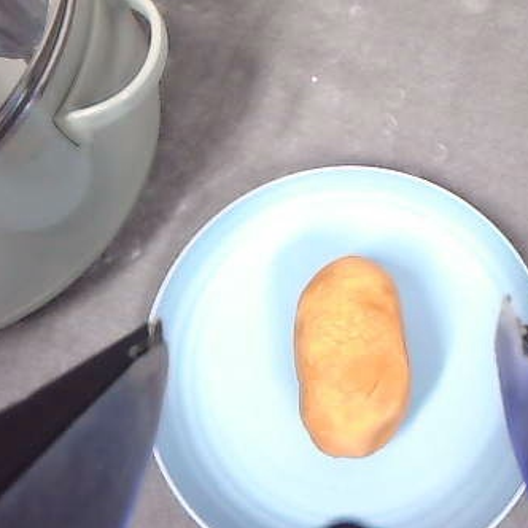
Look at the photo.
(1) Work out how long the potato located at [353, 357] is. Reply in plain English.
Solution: Somewhere around 8.9 centimeters.
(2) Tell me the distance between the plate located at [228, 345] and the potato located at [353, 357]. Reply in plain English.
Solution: Close to 8.6 centimeters.
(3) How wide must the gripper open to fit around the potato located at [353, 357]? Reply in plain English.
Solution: About 4.9 centimeters.
